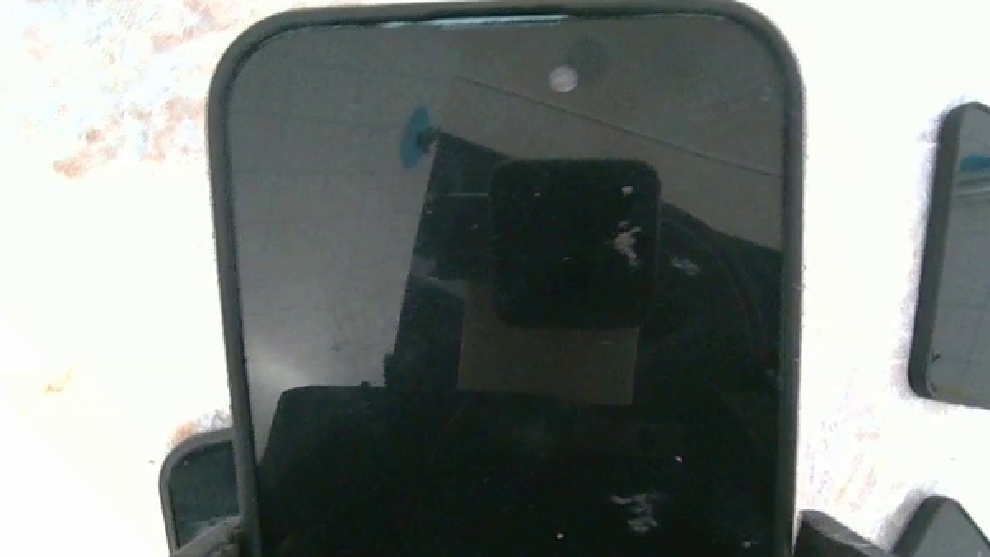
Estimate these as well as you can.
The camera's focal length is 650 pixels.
(1) Which way, right or left, is the correct direction to pan the camera to centre the black case @ (784, 546)?
Solution: right
(2) After spinning the image a half circle, would the black case @ (784, 546) lie right or left of centre?
Solution: left
